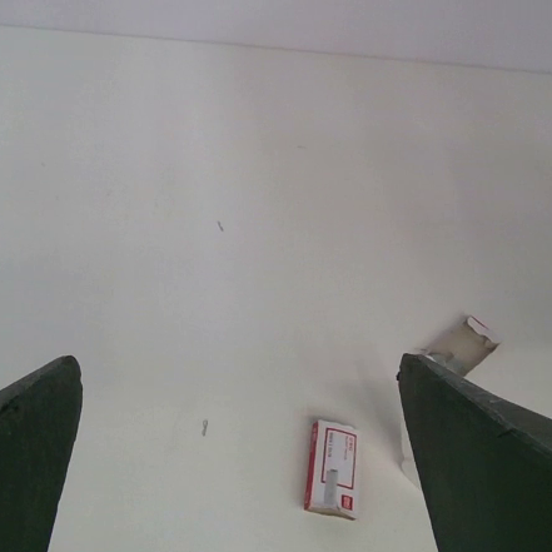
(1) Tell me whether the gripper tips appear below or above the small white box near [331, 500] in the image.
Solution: above
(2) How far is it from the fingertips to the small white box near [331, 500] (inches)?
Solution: 11.0 inches
